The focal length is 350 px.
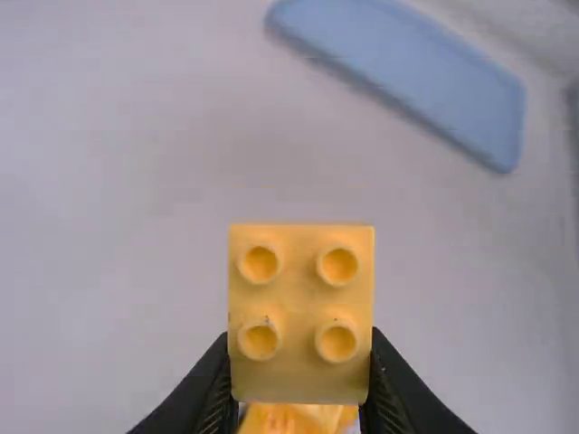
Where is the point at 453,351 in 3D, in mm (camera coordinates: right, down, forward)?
(128, 108, 288)

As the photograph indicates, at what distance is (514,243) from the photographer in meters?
0.40

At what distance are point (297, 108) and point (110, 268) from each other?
10.19 inches

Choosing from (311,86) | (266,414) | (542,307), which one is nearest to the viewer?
(266,414)

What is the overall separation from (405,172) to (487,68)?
332mm

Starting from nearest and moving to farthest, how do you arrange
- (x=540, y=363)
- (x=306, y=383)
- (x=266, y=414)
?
(x=306, y=383)
(x=266, y=414)
(x=540, y=363)

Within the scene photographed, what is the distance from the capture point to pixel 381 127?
16.98 inches

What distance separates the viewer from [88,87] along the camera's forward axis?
31.1cm

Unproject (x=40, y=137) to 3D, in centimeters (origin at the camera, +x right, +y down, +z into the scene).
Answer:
(-19.7, -6.4, 26.8)

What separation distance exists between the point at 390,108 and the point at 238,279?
43.3cm

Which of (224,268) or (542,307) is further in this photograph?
(542,307)

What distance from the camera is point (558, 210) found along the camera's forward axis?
466mm

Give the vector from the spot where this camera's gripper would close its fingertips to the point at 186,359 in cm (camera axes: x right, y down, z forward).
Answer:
(-6.9, 5.2, 12.4)

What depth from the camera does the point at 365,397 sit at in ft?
0.27

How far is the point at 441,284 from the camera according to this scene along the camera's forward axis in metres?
0.32

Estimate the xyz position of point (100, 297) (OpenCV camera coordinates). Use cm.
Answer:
(-12.4, 4.9, 22.1)

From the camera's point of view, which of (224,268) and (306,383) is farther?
(224,268)

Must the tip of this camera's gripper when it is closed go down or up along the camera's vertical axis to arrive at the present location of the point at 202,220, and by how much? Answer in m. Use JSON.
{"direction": "up", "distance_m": 0.035}

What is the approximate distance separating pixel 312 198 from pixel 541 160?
1.354 ft

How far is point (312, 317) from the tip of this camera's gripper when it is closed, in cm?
1.7

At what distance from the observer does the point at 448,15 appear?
1.967ft

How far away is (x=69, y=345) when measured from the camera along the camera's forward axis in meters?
0.20

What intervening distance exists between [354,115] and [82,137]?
0.29m

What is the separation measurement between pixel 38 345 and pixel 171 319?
0.235ft

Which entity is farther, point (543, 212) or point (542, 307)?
point (543, 212)

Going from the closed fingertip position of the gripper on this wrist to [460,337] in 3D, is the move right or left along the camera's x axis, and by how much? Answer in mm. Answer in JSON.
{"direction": "right", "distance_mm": 138}

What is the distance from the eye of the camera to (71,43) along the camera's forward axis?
0.33 metres
